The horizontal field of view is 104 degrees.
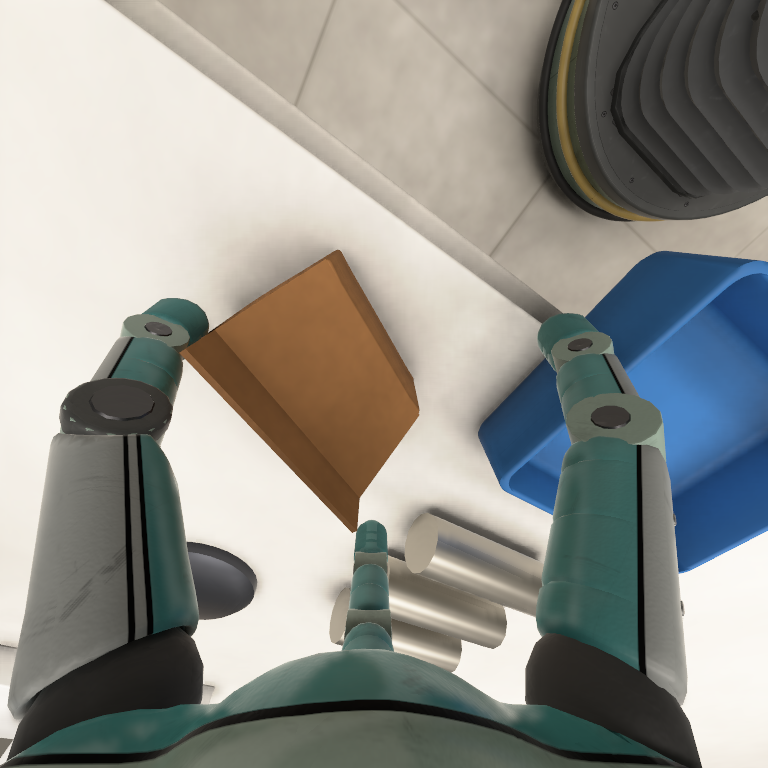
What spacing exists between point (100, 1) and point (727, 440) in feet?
1.207

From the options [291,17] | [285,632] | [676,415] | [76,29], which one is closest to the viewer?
[76,29]

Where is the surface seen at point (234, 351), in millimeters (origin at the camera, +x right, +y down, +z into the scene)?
(-43, -9, 85)

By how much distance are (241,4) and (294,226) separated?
35.05 inches

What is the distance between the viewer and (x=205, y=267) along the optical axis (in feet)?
0.461

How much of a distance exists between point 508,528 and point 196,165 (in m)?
0.294

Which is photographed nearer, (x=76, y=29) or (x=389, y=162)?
(x=76, y=29)

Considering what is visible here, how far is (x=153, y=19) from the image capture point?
13.6 cm

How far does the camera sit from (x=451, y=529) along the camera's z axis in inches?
8.23

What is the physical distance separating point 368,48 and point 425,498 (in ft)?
3.006

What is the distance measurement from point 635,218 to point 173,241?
0.884m

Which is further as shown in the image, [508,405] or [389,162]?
[389,162]

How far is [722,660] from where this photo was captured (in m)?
0.362

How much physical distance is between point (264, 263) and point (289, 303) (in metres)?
0.059

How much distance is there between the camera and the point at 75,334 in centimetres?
15.6

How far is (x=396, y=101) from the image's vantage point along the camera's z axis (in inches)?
26.84

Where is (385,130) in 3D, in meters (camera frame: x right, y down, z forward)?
(0.004, -0.606, 0.706)

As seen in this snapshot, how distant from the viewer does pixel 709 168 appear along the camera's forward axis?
0.478 meters

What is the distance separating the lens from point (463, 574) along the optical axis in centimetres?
19.9

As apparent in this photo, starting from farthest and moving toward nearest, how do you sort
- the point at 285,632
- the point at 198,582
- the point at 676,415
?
the point at 285,632, the point at 198,582, the point at 676,415

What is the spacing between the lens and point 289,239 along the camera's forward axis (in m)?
0.135

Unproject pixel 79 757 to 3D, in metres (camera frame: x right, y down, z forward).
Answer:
(-0.029, 0.035, 0.028)
